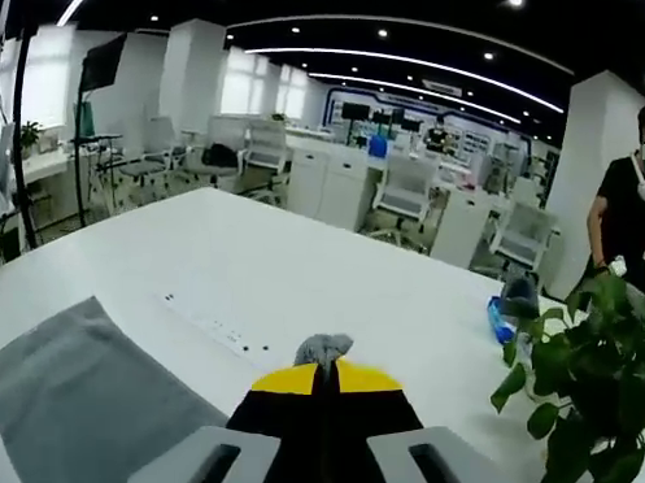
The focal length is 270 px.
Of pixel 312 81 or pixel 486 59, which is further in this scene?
pixel 312 81

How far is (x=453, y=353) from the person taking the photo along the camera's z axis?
0.471 meters

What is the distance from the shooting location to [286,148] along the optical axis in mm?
2722

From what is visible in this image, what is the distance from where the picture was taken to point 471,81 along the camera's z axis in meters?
4.453

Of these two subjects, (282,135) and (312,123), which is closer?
(282,135)

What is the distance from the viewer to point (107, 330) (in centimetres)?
35.5

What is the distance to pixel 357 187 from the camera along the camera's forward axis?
255.8 centimetres

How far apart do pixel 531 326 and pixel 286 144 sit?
8.947ft

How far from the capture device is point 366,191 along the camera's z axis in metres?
2.684

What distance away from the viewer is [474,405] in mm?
354

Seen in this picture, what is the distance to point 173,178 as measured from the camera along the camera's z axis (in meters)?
3.440

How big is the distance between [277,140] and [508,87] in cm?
416.3

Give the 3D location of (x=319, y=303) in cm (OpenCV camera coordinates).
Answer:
(-0.5, 12.8, 56.2)

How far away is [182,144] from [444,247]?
3473 mm

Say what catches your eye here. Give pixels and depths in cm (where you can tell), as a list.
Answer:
- potted plant (589,379)
- white table (317,264): 70.6 cm

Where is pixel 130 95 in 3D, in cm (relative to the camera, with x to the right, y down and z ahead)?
(-326.0, -248.8, 332.6)

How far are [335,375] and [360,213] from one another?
2721 mm
